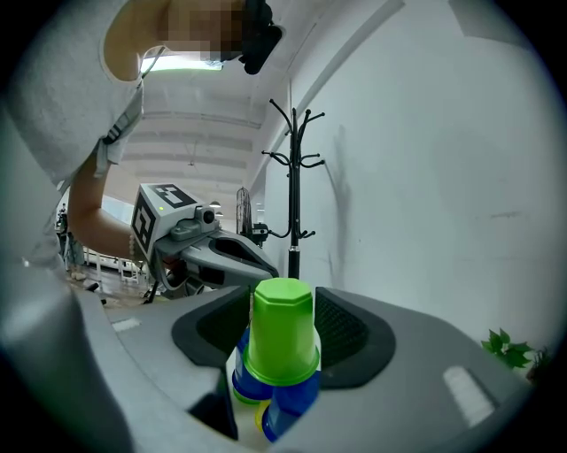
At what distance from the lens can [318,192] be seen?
2.527ft

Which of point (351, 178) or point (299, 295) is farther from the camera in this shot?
point (351, 178)

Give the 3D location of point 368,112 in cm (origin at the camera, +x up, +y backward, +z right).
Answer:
(47.9, -42.8, 37.6)

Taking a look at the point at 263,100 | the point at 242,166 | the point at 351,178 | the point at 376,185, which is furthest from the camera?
the point at 242,166

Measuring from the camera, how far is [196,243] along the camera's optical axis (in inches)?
5.53

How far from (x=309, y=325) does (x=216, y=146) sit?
440.8cm

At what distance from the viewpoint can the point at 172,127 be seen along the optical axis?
2417mm

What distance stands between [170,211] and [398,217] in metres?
0.549

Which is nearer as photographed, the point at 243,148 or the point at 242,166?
the point at 243,148

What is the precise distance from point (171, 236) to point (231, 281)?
0.087 metres

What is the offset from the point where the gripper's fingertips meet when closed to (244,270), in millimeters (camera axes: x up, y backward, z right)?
(2, -29, -32)

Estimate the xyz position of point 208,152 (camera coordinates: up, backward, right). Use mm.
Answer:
(2116, -3508, -2219)

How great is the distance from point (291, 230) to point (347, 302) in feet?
1.653

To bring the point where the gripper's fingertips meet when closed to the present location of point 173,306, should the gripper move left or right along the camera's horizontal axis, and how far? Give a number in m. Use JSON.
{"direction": "left", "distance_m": 0.057}

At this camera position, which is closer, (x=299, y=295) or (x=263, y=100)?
(x=299, y=295)

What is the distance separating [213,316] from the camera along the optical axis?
0.065m

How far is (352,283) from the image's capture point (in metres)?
0.499

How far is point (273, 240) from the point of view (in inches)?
59.21

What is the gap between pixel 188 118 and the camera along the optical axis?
7.255 feet

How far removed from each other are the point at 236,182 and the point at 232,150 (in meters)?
1.420

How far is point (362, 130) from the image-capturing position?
0.470m

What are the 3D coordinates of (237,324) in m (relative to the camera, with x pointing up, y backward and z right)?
(-0.081, -0.088, -0.035)

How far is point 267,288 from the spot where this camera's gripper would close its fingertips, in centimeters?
0.8

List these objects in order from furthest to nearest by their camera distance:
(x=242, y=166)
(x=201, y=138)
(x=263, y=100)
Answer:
(x=242, y=166)
(x=201, y=138)
(x=263, y=100)

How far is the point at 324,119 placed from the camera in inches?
28.03

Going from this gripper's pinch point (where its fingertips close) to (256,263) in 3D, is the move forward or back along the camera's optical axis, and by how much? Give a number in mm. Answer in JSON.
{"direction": "forward", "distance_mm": 45}

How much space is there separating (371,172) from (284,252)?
935 mm
